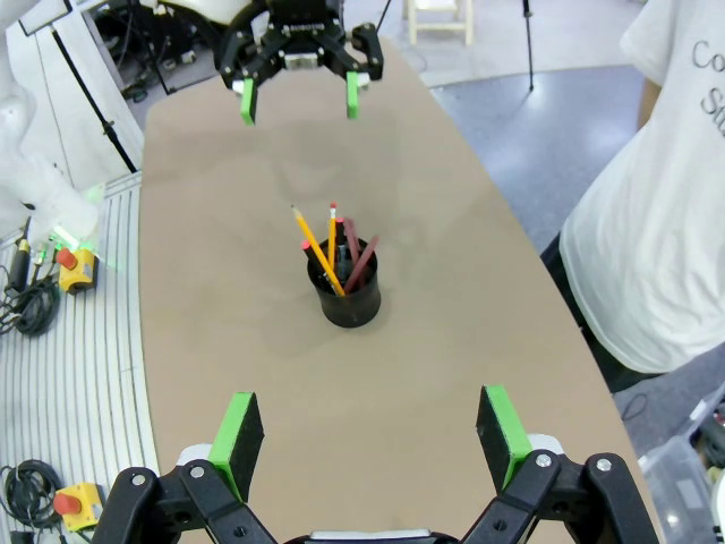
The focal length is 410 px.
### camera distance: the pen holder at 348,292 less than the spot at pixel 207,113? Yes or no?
Yes

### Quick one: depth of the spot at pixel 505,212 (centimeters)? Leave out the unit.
61

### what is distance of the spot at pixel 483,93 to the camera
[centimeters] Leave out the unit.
217

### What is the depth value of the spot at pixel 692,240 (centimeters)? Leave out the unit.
39

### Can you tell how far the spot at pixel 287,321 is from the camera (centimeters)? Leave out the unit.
56

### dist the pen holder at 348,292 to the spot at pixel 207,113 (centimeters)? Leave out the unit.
57

